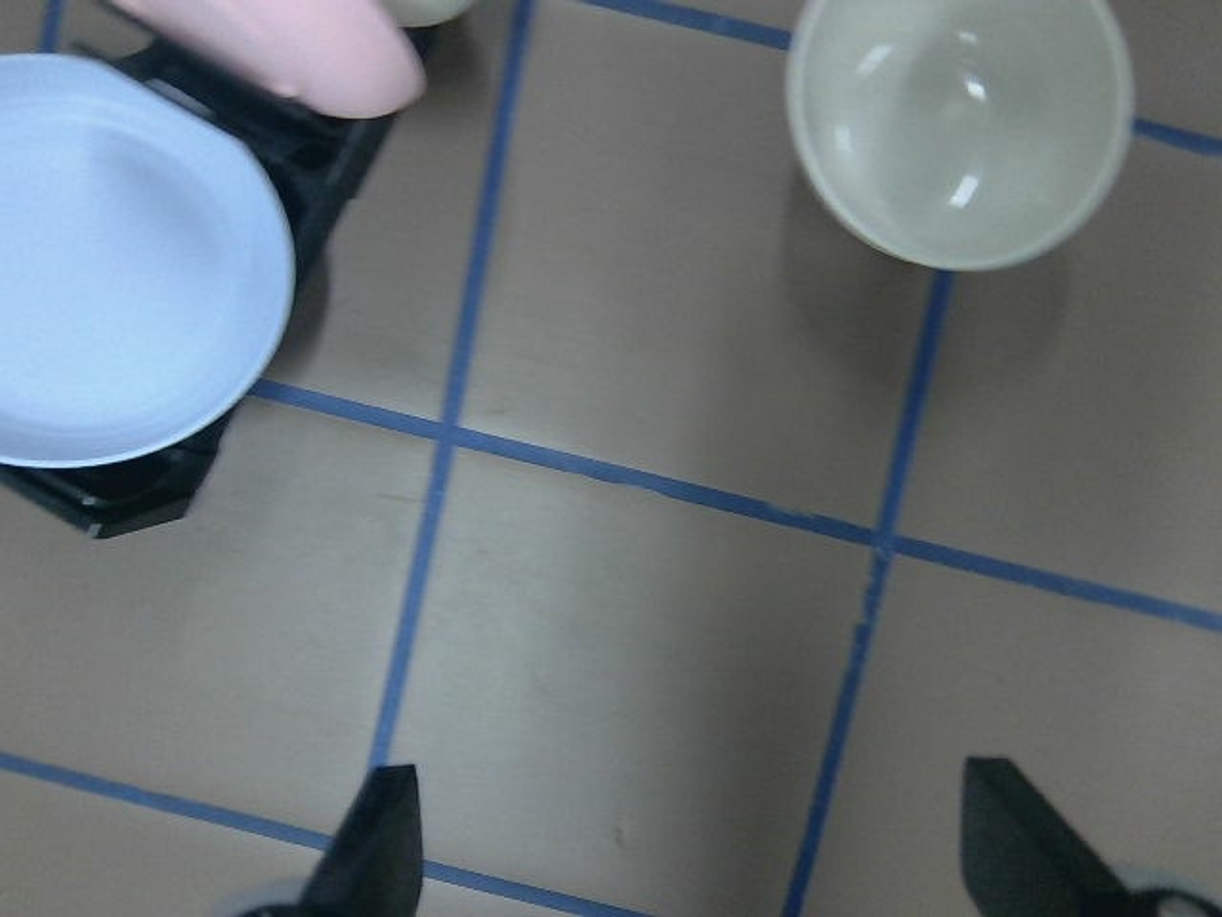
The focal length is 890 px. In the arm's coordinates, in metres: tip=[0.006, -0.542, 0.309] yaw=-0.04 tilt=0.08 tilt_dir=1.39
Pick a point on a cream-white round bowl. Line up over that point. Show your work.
Cream-white round bowl: pixel (961, 128)
Going straight down, the gripper lands at: (638, 545)
Gap right in the image ≈ 0.173 m
Gap up in the image ≈ 0.214 m
Image right, in the arm's axes = (cos(yaw), sin(yaw)) = (cos(-0.04), sin(-0.04)) = (0.999, -0.040)
Image up, in the arm's axes = (-sin(yaw), cos(yaw)) = (0.040, 0.999)
Move = gap right * image right + gap up * image up = 0.173 * (0.999, -0.040) + 0.214 * (0.040, 0.999) = (0.181, 0.207) m
Goal = tip + move = (0.006, -0.542) + (0.181, 0.207) = (0.187, -0.335) m
Distance to move = sqrt(0.181^2 + 0.207^2) = 0.275 m
Lined up to begin with (within 0.02 m)? 0.275 >= 0.02, so no
